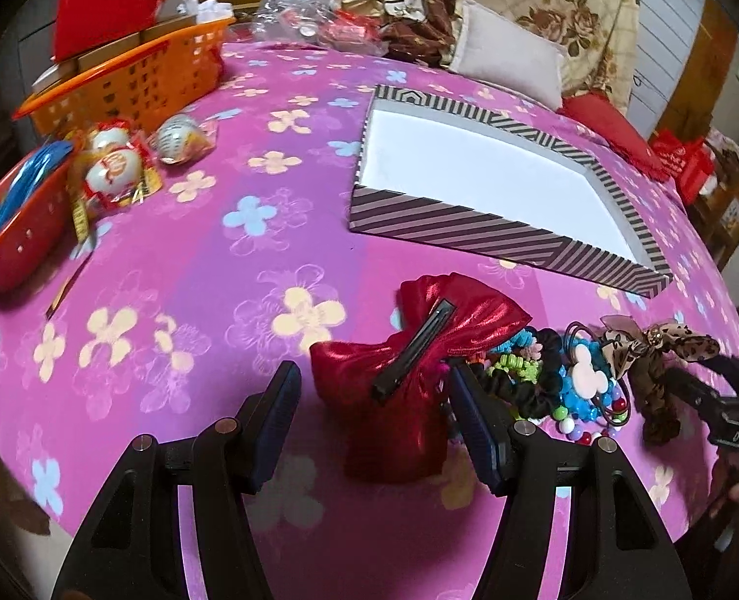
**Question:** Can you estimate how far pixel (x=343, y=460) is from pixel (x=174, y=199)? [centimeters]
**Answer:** Estimated: 21.6 cm.

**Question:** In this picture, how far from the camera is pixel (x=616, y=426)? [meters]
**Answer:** 0.130 m from the camera.

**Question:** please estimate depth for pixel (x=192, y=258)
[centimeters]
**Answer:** That's 16.3 cm.

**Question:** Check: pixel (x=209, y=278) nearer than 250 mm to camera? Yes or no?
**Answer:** yes

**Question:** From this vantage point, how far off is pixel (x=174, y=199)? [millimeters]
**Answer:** 190 mm or so.

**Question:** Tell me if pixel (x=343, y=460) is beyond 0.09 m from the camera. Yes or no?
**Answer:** yes

